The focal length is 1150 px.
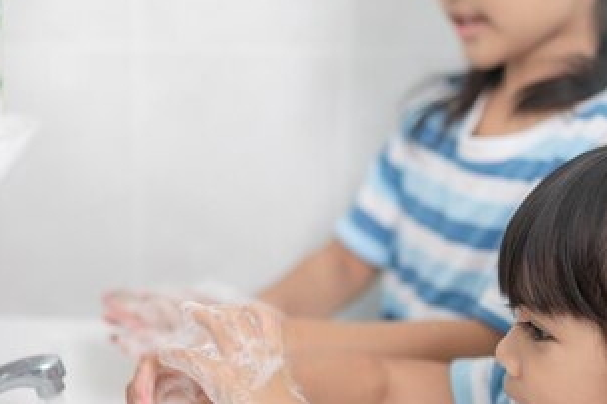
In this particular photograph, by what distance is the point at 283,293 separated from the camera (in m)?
1.38

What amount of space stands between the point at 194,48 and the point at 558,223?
0.70m

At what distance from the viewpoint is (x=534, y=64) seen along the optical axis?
50.3 inches

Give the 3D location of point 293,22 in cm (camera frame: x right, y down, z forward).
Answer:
(-1, -22, 141)

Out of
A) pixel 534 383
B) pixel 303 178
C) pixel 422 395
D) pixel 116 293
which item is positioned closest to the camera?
pixel 534 383

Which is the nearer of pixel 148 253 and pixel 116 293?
pixel 116 293

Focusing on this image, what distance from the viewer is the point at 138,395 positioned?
0.93 m

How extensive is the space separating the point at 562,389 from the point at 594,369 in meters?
0.03

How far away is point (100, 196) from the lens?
1444 mm

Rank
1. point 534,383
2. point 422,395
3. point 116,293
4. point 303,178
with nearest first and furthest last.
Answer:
point 534,383, point 422,395, point 116,293, point 303,178

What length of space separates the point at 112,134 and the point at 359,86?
31cm

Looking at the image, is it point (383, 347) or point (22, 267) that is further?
point (22, 267)

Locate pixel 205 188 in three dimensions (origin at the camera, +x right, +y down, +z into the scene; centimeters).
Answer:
(-12, -2, 145)

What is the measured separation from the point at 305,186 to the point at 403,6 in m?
0.25

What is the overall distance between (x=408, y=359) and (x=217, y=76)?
468mm

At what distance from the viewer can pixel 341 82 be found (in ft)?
4.70

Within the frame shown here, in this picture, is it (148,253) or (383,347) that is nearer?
(383,347)

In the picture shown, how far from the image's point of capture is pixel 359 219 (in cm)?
139

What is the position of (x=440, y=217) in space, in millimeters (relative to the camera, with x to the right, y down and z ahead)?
(155, 18, 1305)

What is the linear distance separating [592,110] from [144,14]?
55 cm

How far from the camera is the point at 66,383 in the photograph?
115cm

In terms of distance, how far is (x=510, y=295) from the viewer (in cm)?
86

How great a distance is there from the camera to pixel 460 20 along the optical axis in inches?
49.5
